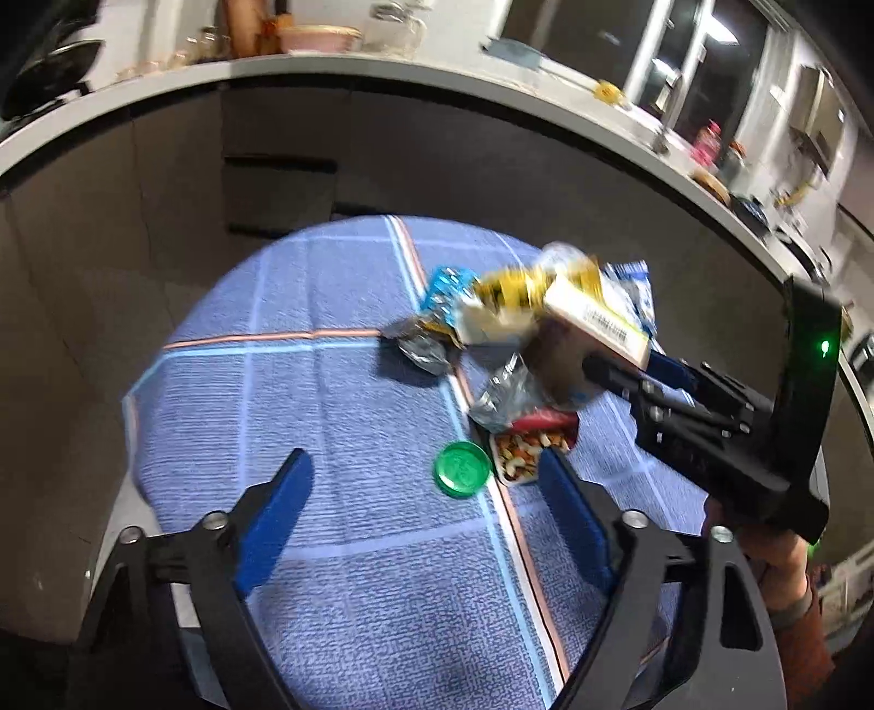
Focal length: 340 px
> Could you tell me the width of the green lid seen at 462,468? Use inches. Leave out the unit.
1.5
